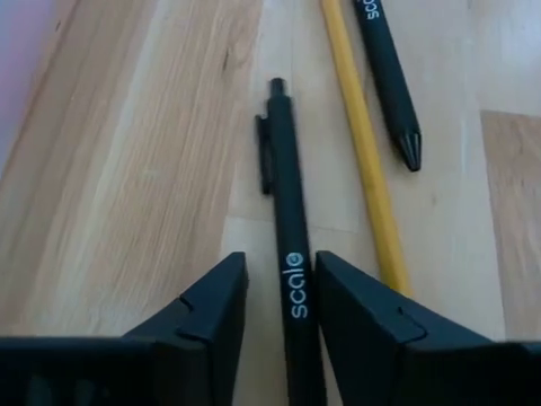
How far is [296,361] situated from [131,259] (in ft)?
0.17

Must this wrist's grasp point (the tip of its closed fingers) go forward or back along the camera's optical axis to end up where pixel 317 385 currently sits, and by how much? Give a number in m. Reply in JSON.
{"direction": "back", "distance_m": 0.023}

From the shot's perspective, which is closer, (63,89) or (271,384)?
(271,384)

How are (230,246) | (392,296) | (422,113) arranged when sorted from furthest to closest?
(422,113)
(230,246)
(392,296)

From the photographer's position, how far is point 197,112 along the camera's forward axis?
119 mm

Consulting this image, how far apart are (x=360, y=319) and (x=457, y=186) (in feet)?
0.22

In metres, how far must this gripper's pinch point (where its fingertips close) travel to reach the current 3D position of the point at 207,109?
0.06

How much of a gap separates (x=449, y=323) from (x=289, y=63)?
0.318 feet

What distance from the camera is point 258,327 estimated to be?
0.10m

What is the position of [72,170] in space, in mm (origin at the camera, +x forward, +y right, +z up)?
(108, -61, 10)

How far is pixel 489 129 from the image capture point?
125 millimetres

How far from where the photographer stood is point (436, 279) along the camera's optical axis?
10.7 centimetres

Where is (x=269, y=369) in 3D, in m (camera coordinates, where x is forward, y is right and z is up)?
(0.093, 0.000, -0.043)

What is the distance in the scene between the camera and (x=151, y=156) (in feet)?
0.37

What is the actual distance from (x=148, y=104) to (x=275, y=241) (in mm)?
62

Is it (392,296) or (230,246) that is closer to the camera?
(392,296)

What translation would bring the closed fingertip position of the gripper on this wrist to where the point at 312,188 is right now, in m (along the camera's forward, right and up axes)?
(0.001, 0.009, 0.025)

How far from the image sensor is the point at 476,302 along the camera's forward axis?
0.346ft

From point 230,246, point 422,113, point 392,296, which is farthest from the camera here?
point 422,113

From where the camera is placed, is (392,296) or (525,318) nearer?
(392,296)

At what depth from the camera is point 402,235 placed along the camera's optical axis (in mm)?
110

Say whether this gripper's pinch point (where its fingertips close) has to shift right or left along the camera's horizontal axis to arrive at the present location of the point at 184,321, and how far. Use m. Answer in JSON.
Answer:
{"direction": "left", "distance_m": 0.019}

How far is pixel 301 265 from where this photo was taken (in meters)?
0.10

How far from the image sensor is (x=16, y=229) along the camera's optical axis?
9.9cm

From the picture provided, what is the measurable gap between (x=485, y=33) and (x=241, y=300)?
132 millimetres

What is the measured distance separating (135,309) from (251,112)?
70 mm

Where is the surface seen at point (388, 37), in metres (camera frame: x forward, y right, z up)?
(0.129, 0.040, 0.057)
